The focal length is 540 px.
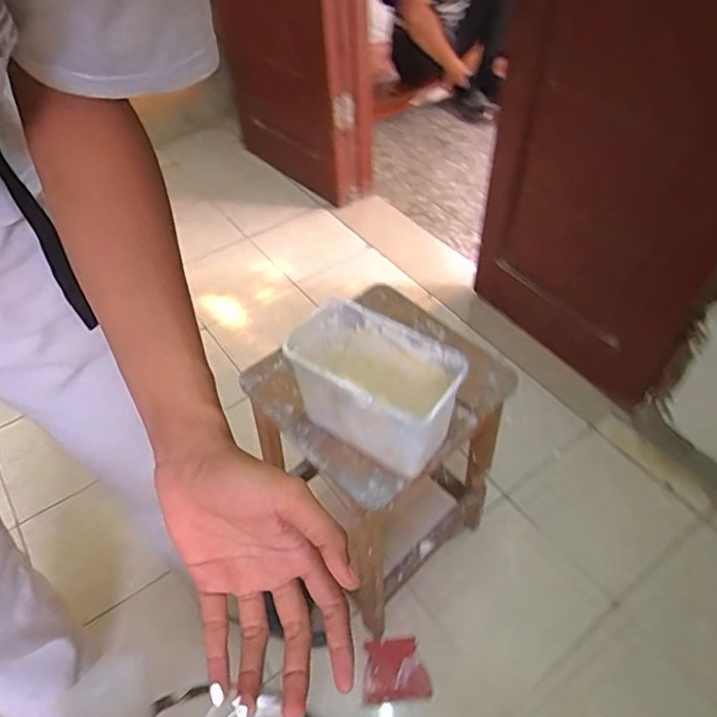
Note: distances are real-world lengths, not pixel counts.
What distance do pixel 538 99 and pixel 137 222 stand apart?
37.38 inches

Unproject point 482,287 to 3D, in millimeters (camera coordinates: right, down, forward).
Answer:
(376, -213, 1629)

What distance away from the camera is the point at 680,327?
3.794ft

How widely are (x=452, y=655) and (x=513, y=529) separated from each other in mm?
301

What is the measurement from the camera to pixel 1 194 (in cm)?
42.6

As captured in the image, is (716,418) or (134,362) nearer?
(134,362)

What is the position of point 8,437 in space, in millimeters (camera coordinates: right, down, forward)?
(-826, 188, 1297)

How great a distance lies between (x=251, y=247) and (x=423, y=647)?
4.337ft

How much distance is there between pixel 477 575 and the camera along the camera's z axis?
112.3cm

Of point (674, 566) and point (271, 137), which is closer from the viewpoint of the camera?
point (674, 566)

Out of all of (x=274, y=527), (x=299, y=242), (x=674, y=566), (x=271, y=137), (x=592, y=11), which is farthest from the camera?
(x=271, y=137)

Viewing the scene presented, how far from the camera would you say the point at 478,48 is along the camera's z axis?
256.3 cm

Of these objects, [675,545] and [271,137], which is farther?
[271,137]

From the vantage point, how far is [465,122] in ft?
8.28

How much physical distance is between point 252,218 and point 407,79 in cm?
117.6

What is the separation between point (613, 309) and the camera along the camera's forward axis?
1.30 m

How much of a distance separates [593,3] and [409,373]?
63.1 cm

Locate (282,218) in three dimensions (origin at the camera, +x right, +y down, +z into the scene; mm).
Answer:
(-270, -501, 1975)

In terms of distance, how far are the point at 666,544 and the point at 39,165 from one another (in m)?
1.27

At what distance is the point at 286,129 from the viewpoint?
6.583 ft

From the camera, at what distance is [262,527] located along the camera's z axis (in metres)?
0.32

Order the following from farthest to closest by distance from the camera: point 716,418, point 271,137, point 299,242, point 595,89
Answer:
point 271,137 → point 299,242 → point 716,418 → point 595,89

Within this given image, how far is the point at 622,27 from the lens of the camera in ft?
2.43
